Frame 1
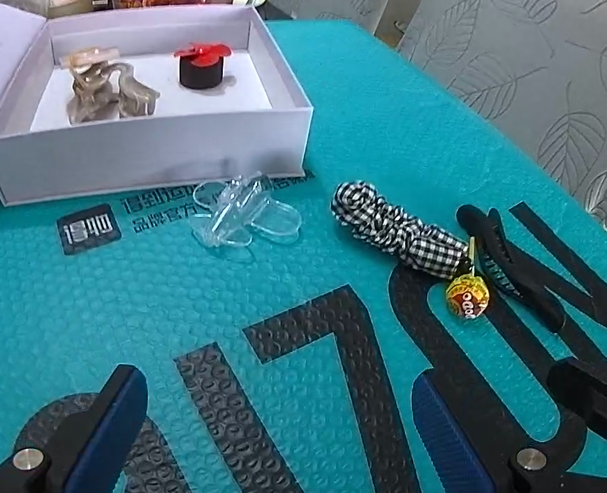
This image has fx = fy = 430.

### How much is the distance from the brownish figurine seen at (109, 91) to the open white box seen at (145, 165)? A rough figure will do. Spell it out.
Eleven centimetres

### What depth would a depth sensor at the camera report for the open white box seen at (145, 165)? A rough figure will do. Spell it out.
Twenty-seven centimetres

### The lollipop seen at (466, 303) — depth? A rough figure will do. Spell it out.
Twenty-four centimetres

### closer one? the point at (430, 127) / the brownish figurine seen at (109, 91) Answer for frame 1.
The brownish figurine seen at (109, 91)

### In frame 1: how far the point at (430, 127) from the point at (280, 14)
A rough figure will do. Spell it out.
Thirty-four centimetres

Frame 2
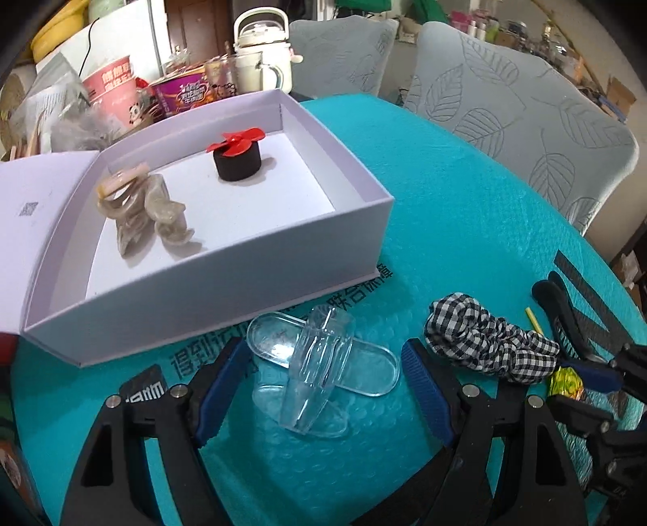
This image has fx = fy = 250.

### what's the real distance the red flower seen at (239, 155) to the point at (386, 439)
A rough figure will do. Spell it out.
Twenty-one centimetres

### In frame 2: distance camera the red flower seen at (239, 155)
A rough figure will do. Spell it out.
Seventeen centimetres

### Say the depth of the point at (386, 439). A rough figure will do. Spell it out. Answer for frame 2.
Nine centimetres

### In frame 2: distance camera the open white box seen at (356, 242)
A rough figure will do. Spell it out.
Eleven centimetres

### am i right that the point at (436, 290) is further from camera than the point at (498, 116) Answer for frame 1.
No

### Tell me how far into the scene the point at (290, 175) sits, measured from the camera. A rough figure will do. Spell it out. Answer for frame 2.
Twenty centimetres

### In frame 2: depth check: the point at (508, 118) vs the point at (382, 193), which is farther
The point at (508, 118)

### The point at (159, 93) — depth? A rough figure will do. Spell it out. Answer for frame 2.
Twenty-five centimetres

